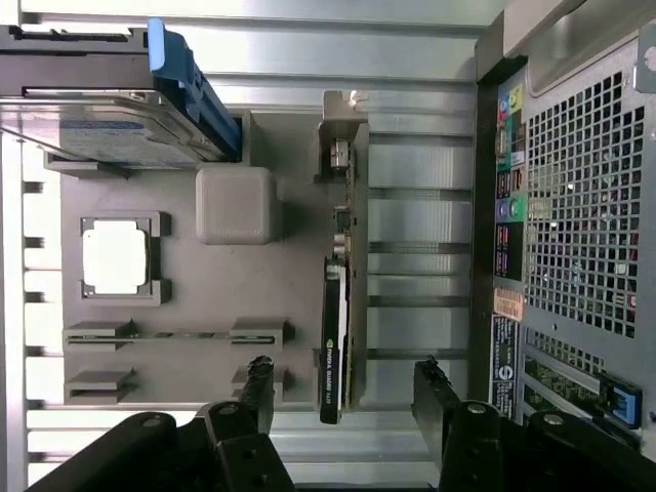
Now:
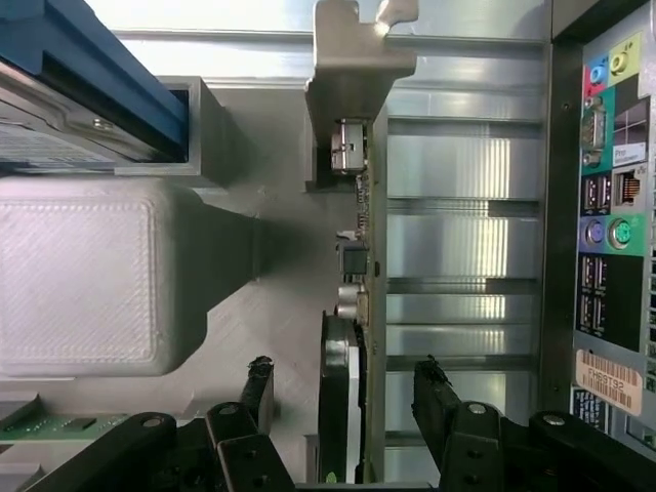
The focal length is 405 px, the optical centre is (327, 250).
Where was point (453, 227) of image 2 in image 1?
[414, 207]
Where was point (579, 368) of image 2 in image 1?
[495, 300]
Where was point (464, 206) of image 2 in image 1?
[422, 193]
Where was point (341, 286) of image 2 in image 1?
[336, 234]
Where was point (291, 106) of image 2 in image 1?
[303, 125]
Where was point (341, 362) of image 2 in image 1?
[335, 276]
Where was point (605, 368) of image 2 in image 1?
[507, 296]
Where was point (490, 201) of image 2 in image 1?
[440, 190]
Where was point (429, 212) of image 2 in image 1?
[398, 197]
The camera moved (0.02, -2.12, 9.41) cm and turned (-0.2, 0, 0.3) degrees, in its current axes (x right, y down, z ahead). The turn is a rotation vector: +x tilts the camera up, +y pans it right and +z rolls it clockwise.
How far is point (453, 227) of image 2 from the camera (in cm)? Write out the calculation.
In image 1: (414, 207)
Lens distortion: small
Corrected for the turn = (414, 207) rotated by (0.2, 0, -0.3) degrees = (414, 205)
Parallax in x = 414 − 453 = -39 px
Pixels from centre = 414 − 327 = 87 px
Depth = (focal length × move right − pixels from centre × move ahead) / parallax = (405 × 0.02 − 87 × 9.41) / (-39) = (8.1 − 818.67) / (-39) = -810.57 / (-39) = 20.8 cm
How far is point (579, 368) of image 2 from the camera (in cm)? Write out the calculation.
In image 1: (495, 300)
Lens distortion: small
Corrected for the turn = (495, 300) rotated by (0.2, 0, -0.3) degrees = (495, 298)
Parallax in x = 495 − 579 = -84 px
Pixels from centre = 495 − 327 = 168 px
Depth = (focal length × move right − pixels from centre × move ahead) / parallax = (405 × 0.02 − 168 × 9.41) / (-84) = (8.1 − 1580.88) / (-84) = -1572.78 / (-84) = 18.7 cm
